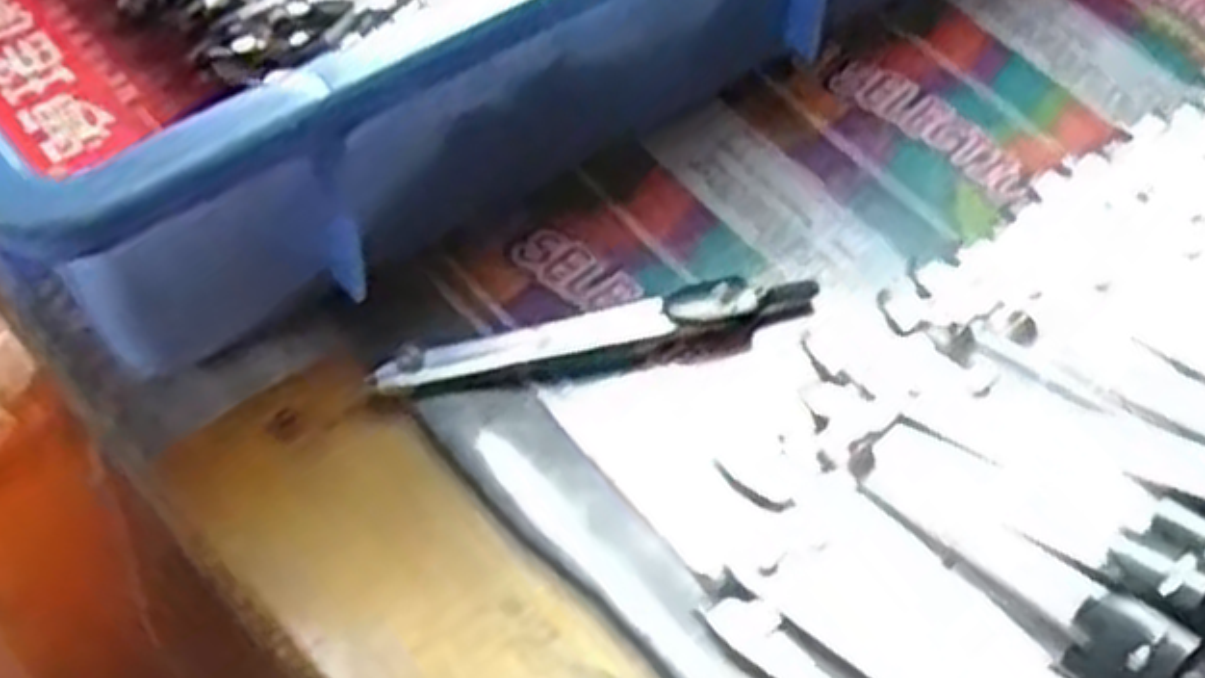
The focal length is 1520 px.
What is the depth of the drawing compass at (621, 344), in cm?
37.6
